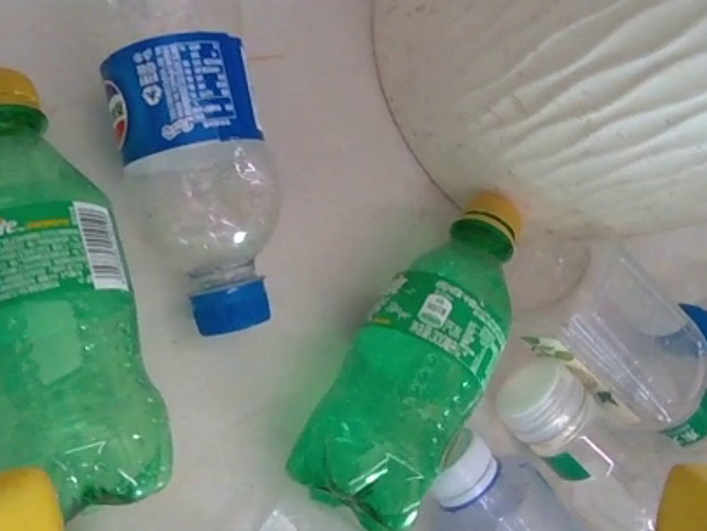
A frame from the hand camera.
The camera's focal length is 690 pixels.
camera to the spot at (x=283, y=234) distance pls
~31.8 cm
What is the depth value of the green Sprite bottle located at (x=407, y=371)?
~27.2 cm
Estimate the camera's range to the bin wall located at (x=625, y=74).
~24.4 cm
